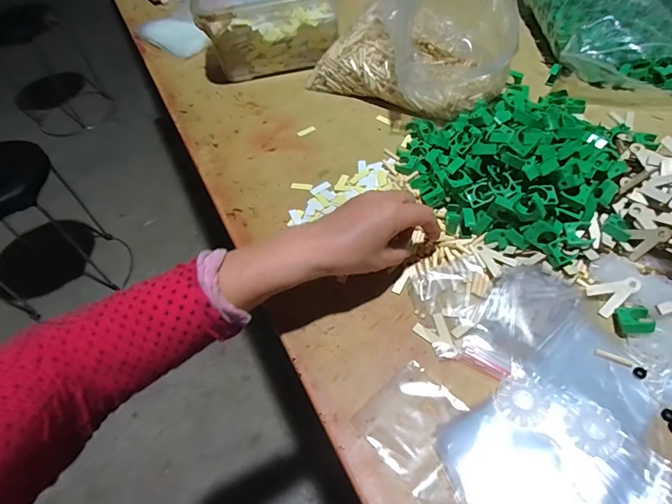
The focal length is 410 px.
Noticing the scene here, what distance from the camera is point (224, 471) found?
994 mm

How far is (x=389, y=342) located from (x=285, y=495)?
29.63 inches

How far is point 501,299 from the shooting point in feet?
1.325

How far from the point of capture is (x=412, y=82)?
0.568 metres

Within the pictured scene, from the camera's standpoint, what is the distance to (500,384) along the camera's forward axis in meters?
0.359

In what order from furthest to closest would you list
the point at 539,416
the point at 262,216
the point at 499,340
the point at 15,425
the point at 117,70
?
the point at 117,70 > the point at 262,216 > the point at 499,340 > the point at 539,416 > the point at 15,425

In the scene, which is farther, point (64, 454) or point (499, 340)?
point (499, 340)

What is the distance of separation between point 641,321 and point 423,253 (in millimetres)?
203

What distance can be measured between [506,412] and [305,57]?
0.592 m

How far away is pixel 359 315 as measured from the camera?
16.45 inches

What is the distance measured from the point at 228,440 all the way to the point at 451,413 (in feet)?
2.708

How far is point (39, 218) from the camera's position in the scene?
140.9 cm

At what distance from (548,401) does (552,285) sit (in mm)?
119

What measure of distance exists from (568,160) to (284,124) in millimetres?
384

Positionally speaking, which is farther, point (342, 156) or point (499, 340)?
point (342, 156)

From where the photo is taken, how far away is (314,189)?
0.521m

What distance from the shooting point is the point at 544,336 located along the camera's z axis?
0.386 meters

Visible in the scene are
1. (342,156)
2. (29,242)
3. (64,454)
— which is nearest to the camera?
(64,454)

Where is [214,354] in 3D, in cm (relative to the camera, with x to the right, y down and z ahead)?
(-35.3, 29.4, 120.4)

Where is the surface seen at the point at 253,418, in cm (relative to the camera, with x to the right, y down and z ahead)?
(-20.6, 40.9, 103.9)

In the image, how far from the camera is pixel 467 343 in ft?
1.274

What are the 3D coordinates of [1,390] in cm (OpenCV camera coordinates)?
(-20.2, 8.3, 25.1)

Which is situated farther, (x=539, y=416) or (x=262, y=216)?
(x=262, y=216)
